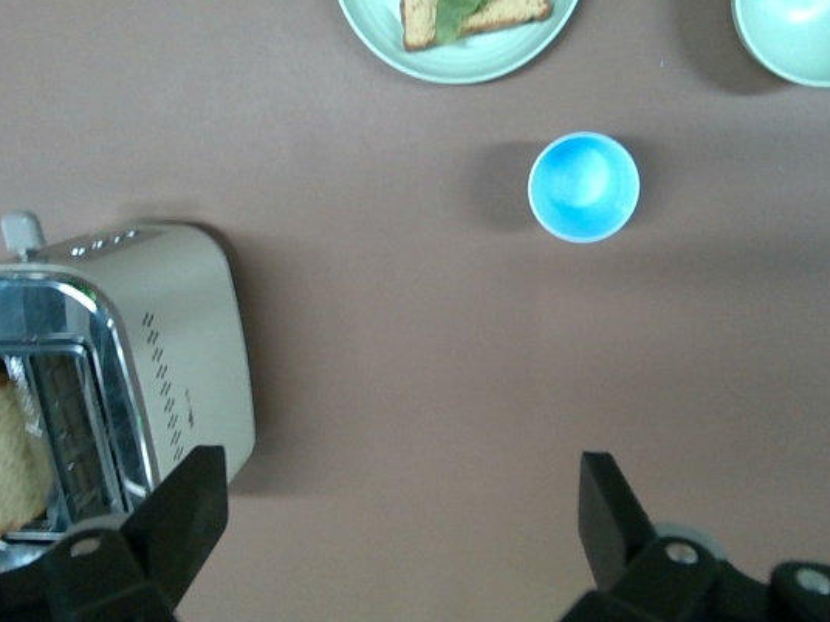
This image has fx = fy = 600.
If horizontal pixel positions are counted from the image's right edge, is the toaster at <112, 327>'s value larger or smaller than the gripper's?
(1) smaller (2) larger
2
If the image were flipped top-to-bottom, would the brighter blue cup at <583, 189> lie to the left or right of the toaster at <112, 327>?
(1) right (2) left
1
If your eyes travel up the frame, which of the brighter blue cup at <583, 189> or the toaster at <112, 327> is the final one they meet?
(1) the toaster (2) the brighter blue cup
2
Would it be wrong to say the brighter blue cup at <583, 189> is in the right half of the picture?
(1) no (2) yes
1
